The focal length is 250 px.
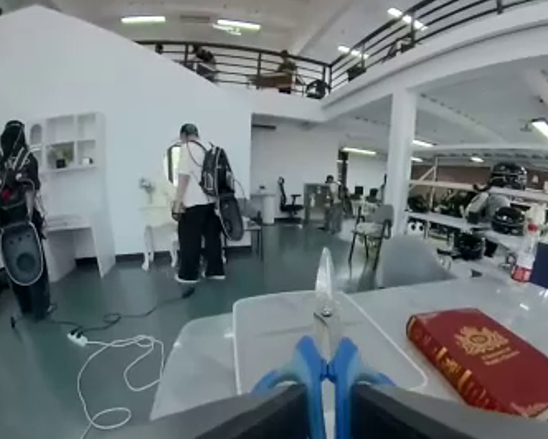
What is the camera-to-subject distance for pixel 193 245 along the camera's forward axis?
8.034 feet

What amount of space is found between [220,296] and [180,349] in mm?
1931

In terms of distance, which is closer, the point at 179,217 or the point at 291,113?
the point at 179,217

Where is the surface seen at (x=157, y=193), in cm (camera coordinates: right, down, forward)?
(-146.5, -34.5, 314.5)

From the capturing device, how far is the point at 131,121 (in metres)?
2.963

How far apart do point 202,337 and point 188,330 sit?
4.2 cm

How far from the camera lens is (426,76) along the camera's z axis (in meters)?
2.448

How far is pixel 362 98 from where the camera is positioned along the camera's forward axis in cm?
375.9

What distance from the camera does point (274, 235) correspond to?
4.746 meters

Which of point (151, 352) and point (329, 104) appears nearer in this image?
point (151, 352)

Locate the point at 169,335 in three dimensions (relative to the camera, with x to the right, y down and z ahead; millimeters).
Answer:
(-760, 779, 1603)

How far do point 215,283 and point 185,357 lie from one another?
7.361 ft

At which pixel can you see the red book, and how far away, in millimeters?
(491, 358), 249 millimeters

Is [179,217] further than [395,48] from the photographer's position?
No

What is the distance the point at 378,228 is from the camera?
9.316 ft

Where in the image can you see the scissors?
(327, 403)

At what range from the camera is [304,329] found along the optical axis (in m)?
0.321

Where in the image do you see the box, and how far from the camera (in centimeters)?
[271, 320], 34.7 centimeters

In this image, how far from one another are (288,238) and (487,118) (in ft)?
14.419

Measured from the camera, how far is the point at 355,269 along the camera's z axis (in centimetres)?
300.8
